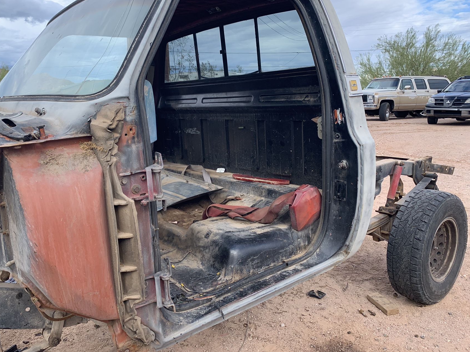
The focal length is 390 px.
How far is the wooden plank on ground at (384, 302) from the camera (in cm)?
306.2
